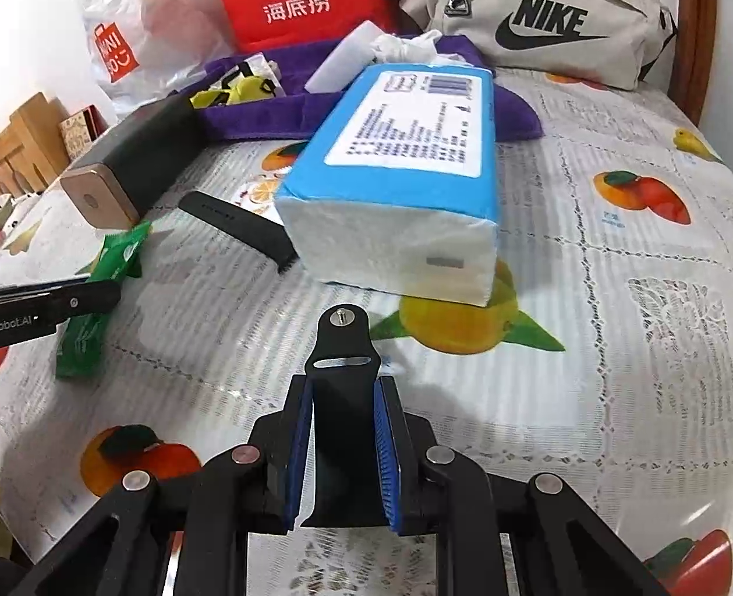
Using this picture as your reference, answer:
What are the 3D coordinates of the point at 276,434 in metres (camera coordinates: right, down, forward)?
(-0.022, 0.034, 0.082)

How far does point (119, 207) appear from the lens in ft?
0.74

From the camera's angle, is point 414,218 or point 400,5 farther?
point 400,5

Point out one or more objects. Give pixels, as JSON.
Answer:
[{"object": "beige Nike pouch", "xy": [545, 9]}]

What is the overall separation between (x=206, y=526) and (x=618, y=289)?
0.19 m

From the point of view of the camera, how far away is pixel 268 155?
26.9cm

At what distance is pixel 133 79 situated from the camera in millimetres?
386

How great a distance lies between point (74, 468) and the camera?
12.5 cm

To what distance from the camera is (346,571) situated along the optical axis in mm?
97

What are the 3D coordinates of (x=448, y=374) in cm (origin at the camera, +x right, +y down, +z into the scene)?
(3.3, 3.1, 14.1)

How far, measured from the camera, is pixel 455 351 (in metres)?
0.15

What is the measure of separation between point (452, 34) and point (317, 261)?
372 millimetres

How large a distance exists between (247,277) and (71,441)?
143mm

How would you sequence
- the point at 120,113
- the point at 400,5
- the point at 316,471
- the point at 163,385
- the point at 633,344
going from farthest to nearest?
the point at 120,113 → the point at 400,5 → the point at 163,385 → the point at 633,344 → the point at 316,471

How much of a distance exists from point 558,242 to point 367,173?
11.5 cm

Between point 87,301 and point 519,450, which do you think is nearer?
point 519,450

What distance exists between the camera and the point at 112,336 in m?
0.18

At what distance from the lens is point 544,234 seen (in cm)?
18.1
